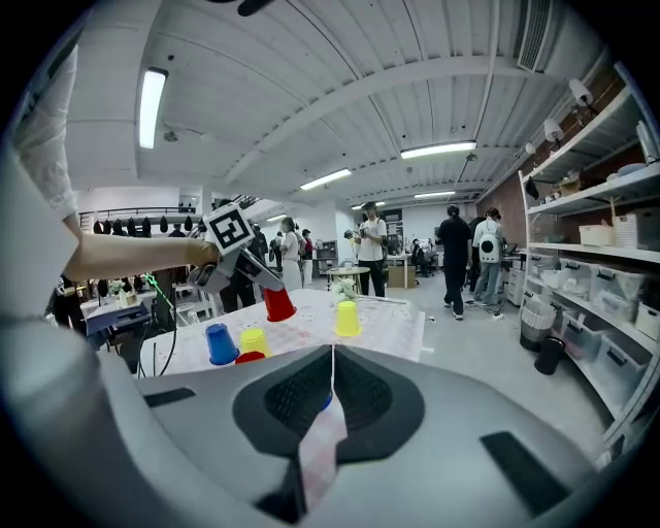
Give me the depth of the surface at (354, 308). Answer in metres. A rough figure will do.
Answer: It's about 0.39 m away.
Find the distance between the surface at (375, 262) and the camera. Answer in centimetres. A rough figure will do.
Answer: Its depth is about 219 cm.
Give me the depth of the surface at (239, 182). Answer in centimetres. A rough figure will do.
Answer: Maybe 318 cm.
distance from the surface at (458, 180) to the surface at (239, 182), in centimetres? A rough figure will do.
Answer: About 593 cm apart.
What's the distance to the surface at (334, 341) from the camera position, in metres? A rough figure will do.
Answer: Maybe 0.36 m.
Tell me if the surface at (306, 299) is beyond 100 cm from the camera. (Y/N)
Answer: N.
